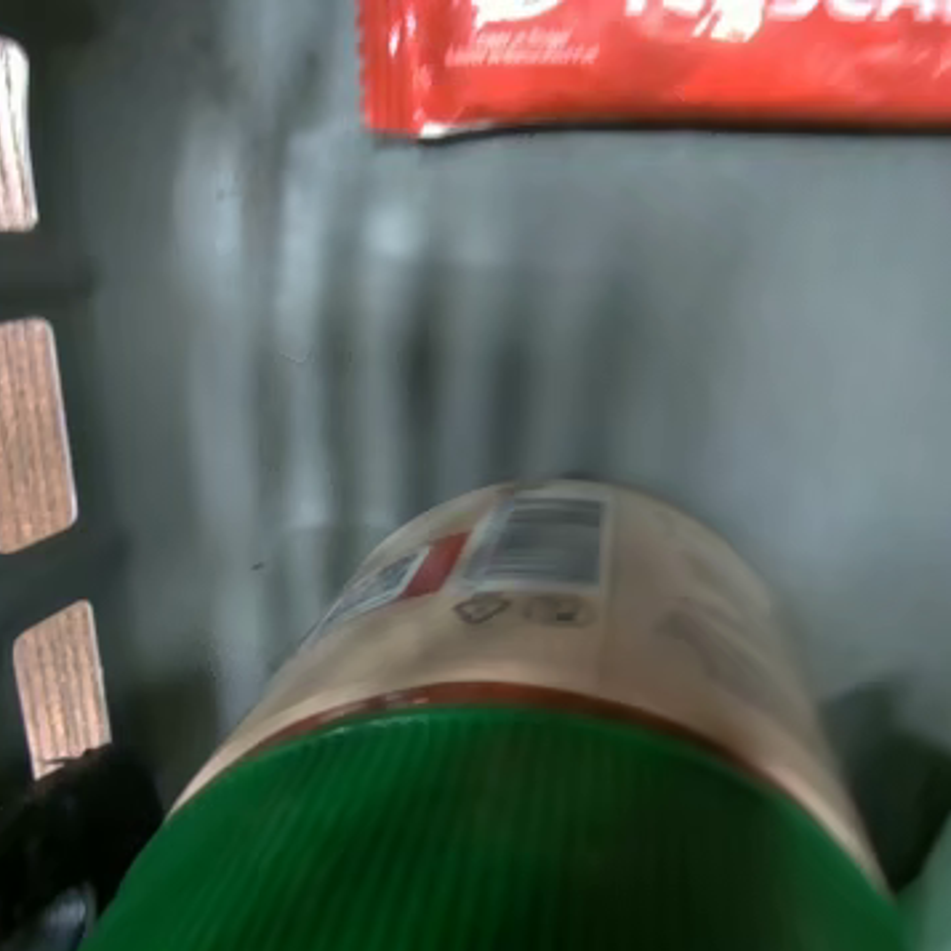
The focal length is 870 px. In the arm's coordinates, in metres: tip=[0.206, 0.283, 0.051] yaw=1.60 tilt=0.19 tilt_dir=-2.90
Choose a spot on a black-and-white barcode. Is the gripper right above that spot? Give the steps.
Black-and-white barcode: at (542, 550)
Spot straight below the gripper: (604, 649)
Error right in the image ~ -0.006 m
Error up in the image ~ 0.027 m
Image right, in the arm's axes = (cos(yaw), sin(yaw)) = (cos(1.60), sin(1.60)) = (-0.029, 1.000)
Image up, in the arm's axes = (-sin(yaw), cos(yaw)) = (-1.000, -0.029)
Move = error right * image right + error up * image up = -0.006 * (-0.029, 1.000) + 0.027 * (-1.000, -0.029) = (-0.027, -0.007) m
Target = tip + move = (0.206, 0.283) + (-0.027, -0.007) = (0.179, 0.276) m
Distance to move = sqrt((-0.027)**2 + (-0.007)**2) = 0.028 m
Lined up (within 0.02 m)? 0.028 >= 0.02, so no
